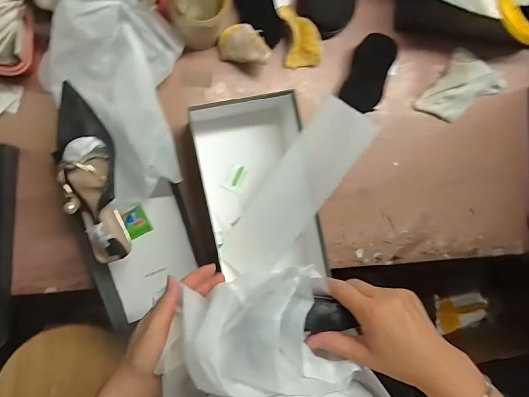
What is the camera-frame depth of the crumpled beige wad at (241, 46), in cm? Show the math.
Edges: (217, 50), (271, 50)
True size across the line of sight ≈ 8.5 cm
Apparent size = 271 − 217 = 54 px
Focal length ≈ 350 px
Depth = focal length × true size / apparent size = 350 × 8.5 / 54 = 55.1 cm
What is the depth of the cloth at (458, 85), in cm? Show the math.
Edges: (485, 61), (439, 119)
True size across the line of sight ≈ 12.8 cm
Apparent size = √((485 − 439)² + (119 − 61)²) = 74 px
Depth = focal length × true size / apparent size = 350 × 12.8 / 74 = 60.5 cm
